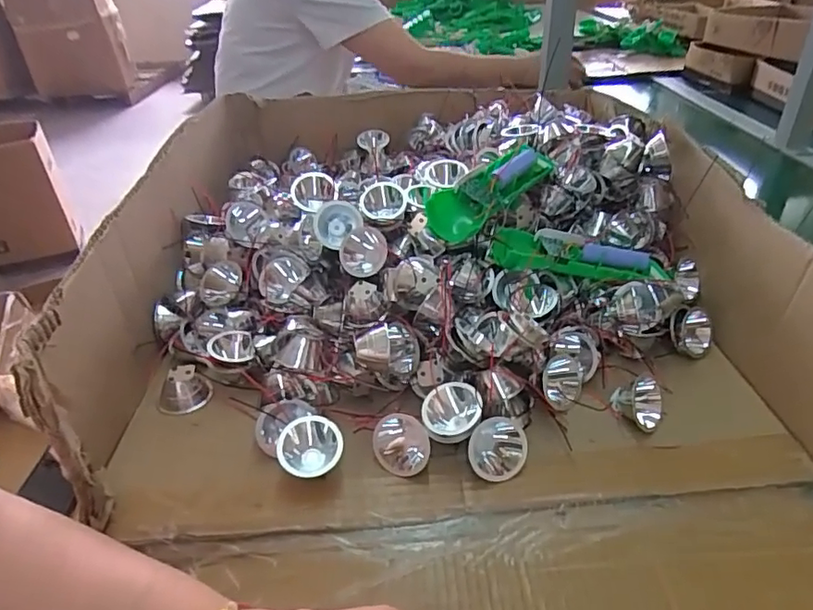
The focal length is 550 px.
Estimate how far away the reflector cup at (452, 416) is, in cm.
41.6
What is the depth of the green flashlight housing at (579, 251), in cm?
50.7
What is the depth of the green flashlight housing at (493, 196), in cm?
52.6
